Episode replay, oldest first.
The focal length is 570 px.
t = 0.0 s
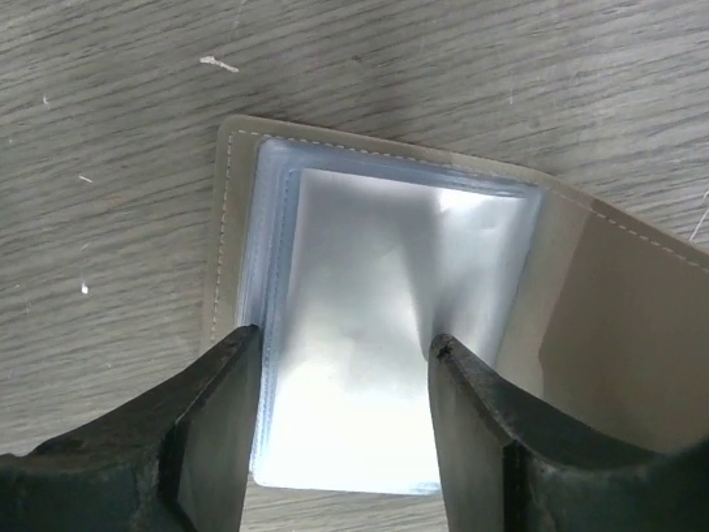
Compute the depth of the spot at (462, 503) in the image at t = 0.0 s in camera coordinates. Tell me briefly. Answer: Roughly 9.9 cm from the viewpoint.
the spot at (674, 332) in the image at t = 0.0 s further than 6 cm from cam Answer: yes
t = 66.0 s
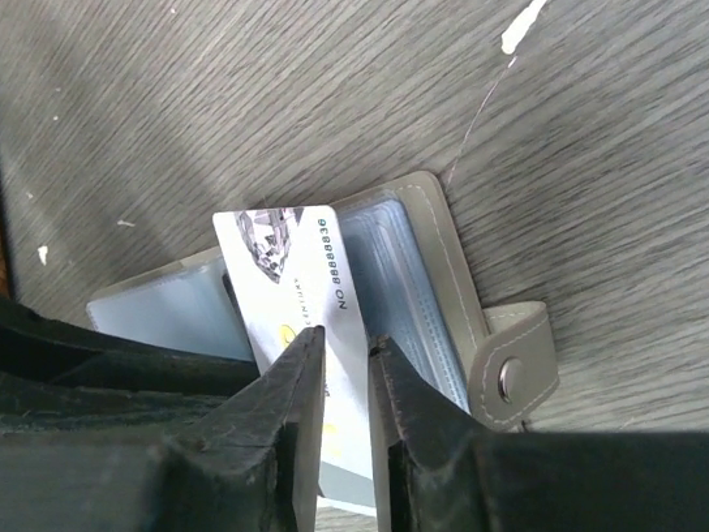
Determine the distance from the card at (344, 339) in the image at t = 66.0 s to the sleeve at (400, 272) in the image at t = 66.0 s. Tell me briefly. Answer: roughly 2.5 cm
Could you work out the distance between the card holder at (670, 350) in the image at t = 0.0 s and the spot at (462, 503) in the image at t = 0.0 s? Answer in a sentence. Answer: They're about 4.7 cm apart.
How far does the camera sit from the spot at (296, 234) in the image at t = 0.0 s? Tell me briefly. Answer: About 14.8 cm.
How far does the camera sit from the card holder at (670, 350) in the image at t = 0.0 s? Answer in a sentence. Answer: It's 10.1 cm away.
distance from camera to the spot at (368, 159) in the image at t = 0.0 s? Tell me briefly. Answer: 14.3 cm, roughly.
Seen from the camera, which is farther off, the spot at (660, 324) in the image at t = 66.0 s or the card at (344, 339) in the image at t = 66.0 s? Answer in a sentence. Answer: I'd go with the card at (344, 339) in the image at t = 66.0 s.
